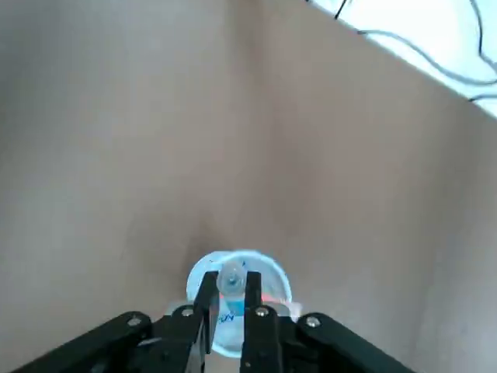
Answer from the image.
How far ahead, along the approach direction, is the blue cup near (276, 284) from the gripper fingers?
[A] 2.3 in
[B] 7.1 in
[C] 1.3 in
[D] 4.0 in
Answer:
A
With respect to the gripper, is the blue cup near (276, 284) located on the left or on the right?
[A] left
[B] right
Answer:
B
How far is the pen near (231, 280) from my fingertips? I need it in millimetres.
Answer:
6 mm
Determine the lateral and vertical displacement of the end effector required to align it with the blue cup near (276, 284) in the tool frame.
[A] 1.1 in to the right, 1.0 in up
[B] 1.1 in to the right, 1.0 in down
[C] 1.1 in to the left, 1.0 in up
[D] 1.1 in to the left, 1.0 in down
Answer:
B
